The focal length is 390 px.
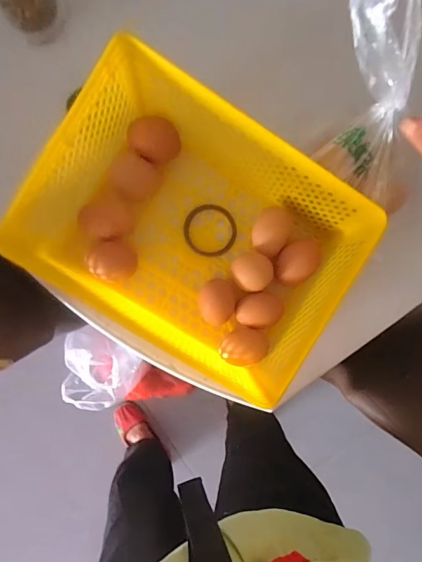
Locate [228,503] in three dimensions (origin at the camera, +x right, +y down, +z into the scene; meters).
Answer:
(0.028, 0.360, 0.591)

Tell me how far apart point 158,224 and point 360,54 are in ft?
0.802

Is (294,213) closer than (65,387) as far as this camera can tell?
Yes

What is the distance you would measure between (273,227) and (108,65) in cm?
20.8

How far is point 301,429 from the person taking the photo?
1112 mm

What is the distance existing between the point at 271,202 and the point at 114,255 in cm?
18.2

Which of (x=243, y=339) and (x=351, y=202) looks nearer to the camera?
(x=351, y=202)

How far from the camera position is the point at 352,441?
1.039m

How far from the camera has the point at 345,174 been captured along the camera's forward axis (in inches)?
15.17

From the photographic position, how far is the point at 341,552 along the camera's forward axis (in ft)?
1.203

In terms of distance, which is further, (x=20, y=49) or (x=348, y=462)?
(x=348, y=462)

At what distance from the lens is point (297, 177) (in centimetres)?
38.4

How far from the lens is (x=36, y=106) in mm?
508

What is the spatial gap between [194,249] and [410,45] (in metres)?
0.263

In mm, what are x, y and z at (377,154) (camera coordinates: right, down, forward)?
(154, -114, 371)

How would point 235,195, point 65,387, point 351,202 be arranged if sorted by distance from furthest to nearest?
point 65,387 → point 235,195 → point 351,202

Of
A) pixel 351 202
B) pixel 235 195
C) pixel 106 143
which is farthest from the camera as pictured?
pixel 235 195

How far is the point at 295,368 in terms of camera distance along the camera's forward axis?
34.0cm

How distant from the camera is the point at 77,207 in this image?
419 mm

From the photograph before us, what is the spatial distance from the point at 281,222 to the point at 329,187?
7.3cm

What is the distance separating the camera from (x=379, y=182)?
15.03 inches

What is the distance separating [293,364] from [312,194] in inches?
6.68

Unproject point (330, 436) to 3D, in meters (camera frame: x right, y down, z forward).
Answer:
(0.351, 0.453, 1.075)
